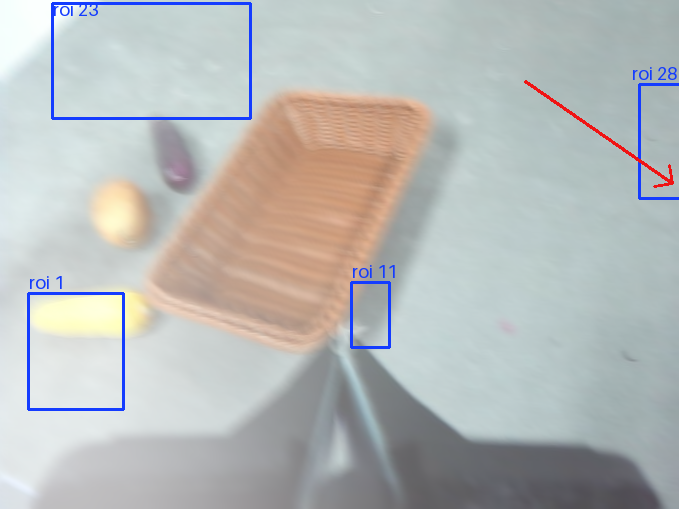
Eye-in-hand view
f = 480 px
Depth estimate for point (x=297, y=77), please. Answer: approximately 656 mm
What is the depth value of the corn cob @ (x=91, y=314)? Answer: approximately 441 mm
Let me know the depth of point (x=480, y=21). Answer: approximately 646 mm
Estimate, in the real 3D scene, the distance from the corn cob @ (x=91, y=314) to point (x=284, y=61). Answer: approximately 433 mm
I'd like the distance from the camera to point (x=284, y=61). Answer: approximately 683 mm
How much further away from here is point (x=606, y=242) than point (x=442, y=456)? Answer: approximately 367 mm
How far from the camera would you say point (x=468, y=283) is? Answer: approximately 425 mm
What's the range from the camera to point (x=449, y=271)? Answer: approximately 436 mm
